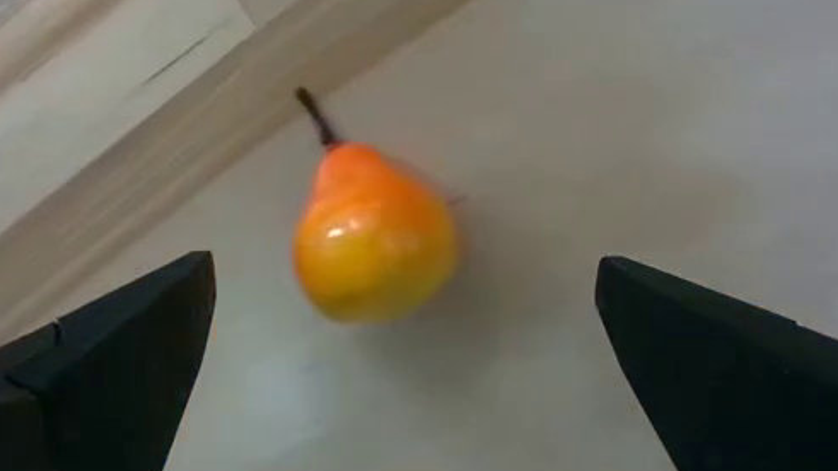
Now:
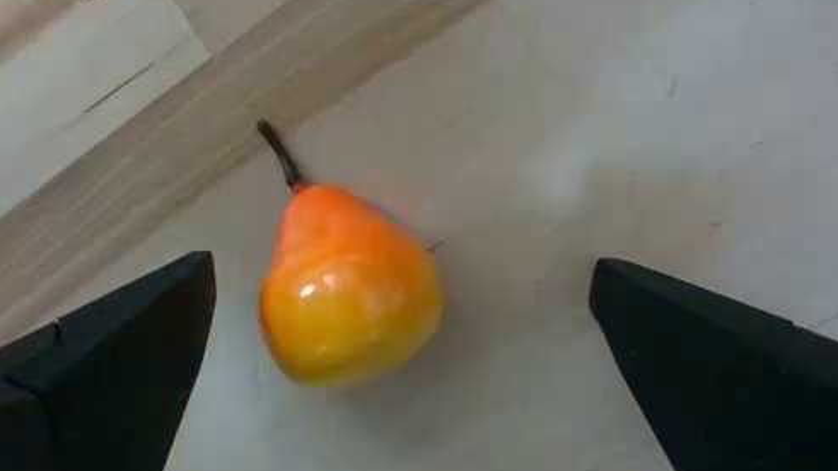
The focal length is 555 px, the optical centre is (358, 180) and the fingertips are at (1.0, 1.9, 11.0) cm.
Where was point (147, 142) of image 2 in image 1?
[201, 107]
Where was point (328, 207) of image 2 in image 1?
[356, 163]
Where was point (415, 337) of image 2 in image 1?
[430, 280]
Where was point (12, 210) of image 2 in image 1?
[83, 169]
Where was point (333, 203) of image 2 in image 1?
[361, 161]
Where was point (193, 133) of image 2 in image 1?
[241, 99]
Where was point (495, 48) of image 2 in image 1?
[512, 20]
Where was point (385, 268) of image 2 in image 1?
[403, 216]
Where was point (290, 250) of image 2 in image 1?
[321, 198]
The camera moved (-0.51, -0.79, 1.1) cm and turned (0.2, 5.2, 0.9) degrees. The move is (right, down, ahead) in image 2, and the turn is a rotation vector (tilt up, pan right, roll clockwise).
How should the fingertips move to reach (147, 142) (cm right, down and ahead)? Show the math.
Same point in image 1: (201, 107)
Lens distortion: small
Corrected for the turn = (201, 107) rotated by (-0.2, -5.2, -0.9) degrees = (144, 110)
Disparity in y = 110 - 142 = -32 px
Pixels from centre = 110 - 180 = -70 px
Depth = (focal length * move down - pixels from centre * move ahead) / disparity = (555 * (-0.79) - (-70) * 1.1) / (-32) = (-438.45 - (-77)) / (-32) = -361.45 / (-32) = 11.3 cm
Right of the camera = (x - centre x) * depth / focal length = (147 - 358) * 11.3 / 555 = -4.3 cm
Down from the camera = (y - centre y) * depth / focal length = (142 - 180) * 11.3 / 555 = -0.8 cm
From the fingertips = (right, down, depth) - fingertips = (-4.3, -0.8, 11.3) - (1.0, 1.9, 11.0) = (-5.3, -2.7, 0.3) cm
Between the fingers? no
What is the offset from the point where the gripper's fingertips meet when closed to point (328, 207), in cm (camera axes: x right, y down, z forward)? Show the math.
Same point in image 1: (356, 163)
Lens distortion: small
Corrected for the turn = (356, 163) rotated by (-0.2, -5.2, -0.9) degrees = (305, 165)
Disparity in y = 165 - 207 = -42 px
Pixels from centre = 165 - 180 = -15 px
Depth = (focal length * move down - pixels from centre * move ahead) / disparity = (555 * (-0.79) - (-15) * 1.1) / (-42) = (-438.45 - (-16.5)) / (-42) = -421.95 / (-42) = 10.0 cm
Right of the camera = (x - centre x) * depth / focal length = (328 - 358) * 10.0 / 555 = -0.5 cm
Down from the camera = (y - centre y) * depth / focal length = (207 - 180) * 10.0 / 555 = 0.5 cm
From the fingertips = (right, down, depth) - fingertips = (-0.5, 0.5, 10.0) - (1.0, 1.9, 11.0) = (-1.5, -1.4, -1.0) cm
Between the fingers? maybe
